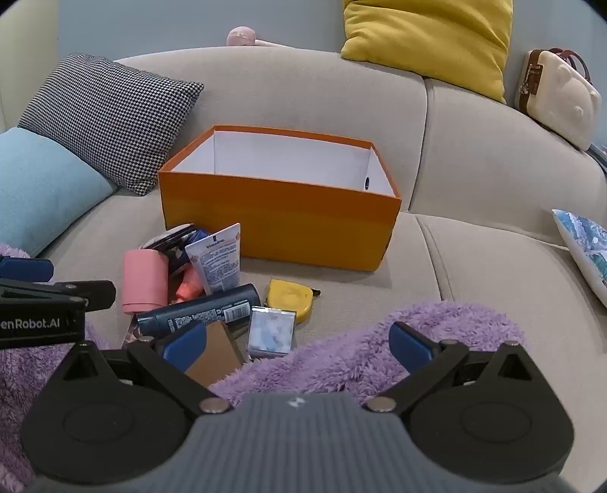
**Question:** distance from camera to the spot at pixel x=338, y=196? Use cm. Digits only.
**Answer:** 29.8

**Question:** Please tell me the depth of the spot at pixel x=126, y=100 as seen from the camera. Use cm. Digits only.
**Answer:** 40.2

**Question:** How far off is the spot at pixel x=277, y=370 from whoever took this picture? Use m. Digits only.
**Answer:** 0.205

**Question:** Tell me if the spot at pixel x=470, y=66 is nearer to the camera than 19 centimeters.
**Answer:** Nope

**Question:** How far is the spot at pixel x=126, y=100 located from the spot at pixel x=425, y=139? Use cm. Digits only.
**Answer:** 58.8

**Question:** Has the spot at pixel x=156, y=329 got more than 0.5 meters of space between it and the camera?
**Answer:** Nope

